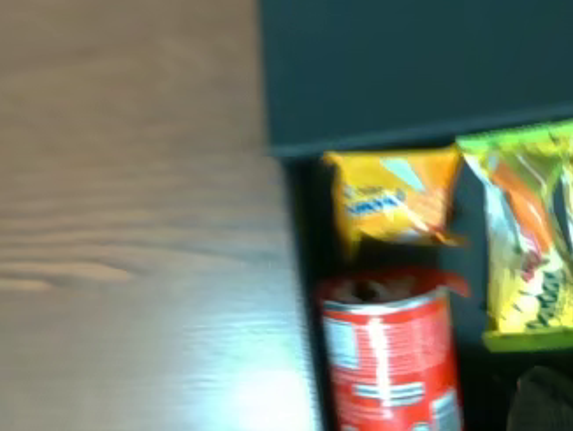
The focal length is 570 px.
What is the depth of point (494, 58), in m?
0.240
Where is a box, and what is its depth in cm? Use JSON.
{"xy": [491, 0], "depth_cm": 25.1}
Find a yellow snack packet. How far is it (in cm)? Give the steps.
Position in the image: (392, 185)
Edges: (335, 205), (451, 198)
Span in pixels = sqrt((451 - 335)^2 + (205 - 198)^2) = 116 px
Physical span: about 5.9 cm
Distance = focal length * physical span / span in pixels = 570 * 5.9 / 116 = 29.0 cm
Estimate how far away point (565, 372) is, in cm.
31.9
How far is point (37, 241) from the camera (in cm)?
37.8
